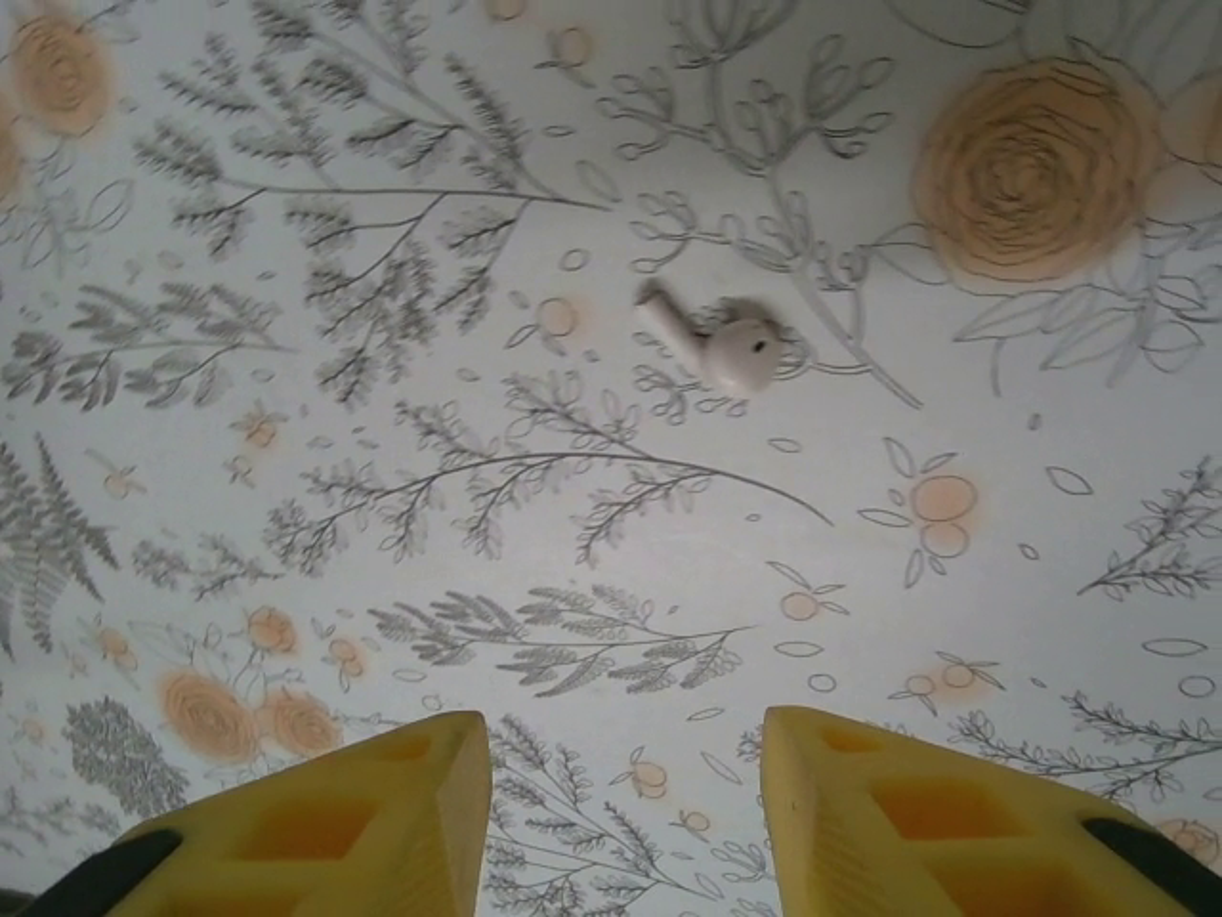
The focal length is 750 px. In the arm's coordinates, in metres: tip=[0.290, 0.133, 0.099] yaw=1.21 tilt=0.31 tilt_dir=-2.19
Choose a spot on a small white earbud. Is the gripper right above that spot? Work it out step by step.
Small white earbud: pixel (736, 358)
Going straight down, the gripper lands at: (732, 480)
Offset right in the image ≈ 0.002 m
Offset up in the image ≈ 0.032 m
Image right, in the arm's axes = (cos(yaw), sin(yaw)) = (cos(1.21), sin(1.21)) = (0.353, 0.936)
Image up, in the arm's axes = (-sin(yaw), cos(yaw)) = (-0.936, 0.353)
Move = offset right × image right + offset up × image up = 0.002 × (0.353, 0.936) + 0.032 × (-0.936, 0.353) = (-0.029, 0.013) m
Target = tip + move = (0.290, 0.133) + (-0.029, 0.013) = (0.261, 0.146) m
Distance to move = √((-0.029)² + 0.013²) = 0.032 m
Lined up (within 0.02 m)? 0.032 ≥ 0.02, so no
